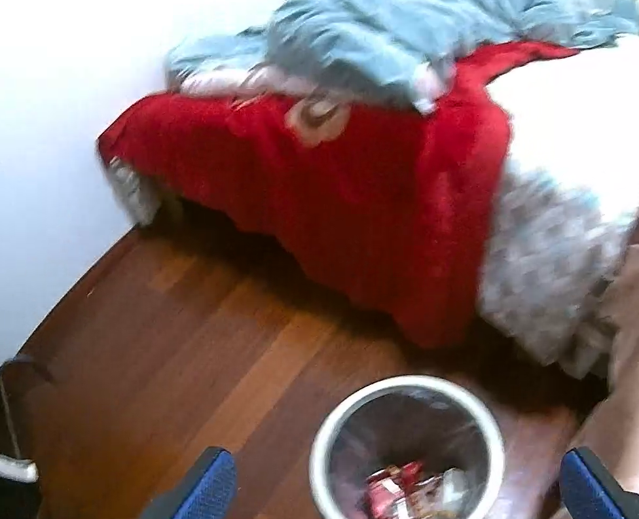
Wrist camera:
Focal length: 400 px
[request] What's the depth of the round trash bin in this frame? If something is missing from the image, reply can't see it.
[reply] Maybe 0.480 m.
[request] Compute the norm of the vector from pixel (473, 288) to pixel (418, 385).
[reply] My estimate is 0.228 m.
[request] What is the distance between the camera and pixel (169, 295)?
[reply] I'd say 1.252 m.
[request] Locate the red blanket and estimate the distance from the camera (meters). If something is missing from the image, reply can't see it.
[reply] (341, 184), 0.744 m
